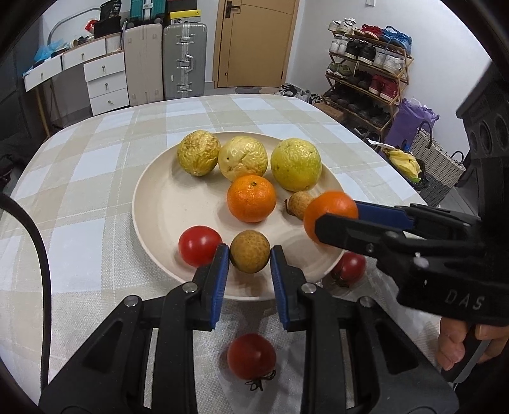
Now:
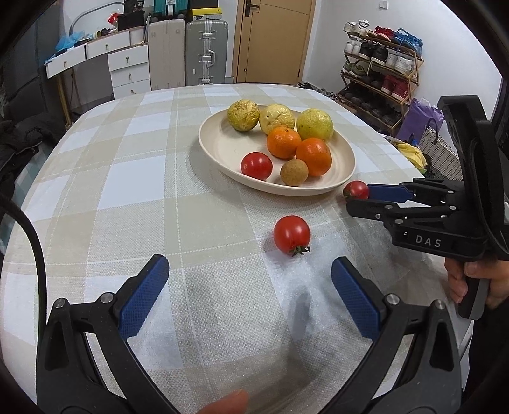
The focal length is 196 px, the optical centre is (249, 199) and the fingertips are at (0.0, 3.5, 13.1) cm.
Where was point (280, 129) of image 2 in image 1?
[244, 182]
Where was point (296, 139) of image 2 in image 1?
[267, 195]
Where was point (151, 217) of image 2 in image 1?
[88, 315]
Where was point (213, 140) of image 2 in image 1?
[159, 194]
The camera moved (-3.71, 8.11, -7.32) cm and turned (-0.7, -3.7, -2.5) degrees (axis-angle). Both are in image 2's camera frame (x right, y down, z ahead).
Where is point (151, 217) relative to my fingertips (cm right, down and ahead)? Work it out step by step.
In image 1: (88, 315)
Lens distortion: too large to triangulate
Estimated depth ≈ 19.8 cm
Right of the camera ≈ -10.9 cm
Down from the camera ≈ 2.0 cm
Offset = (right, down, depth) − fingertips = (-10.9, 2.0, 19.8) − (0.0, 3.5, 13.1) = (-10.9, -1.5, 6.7) cm
Would closing now pinch that exact spot? no
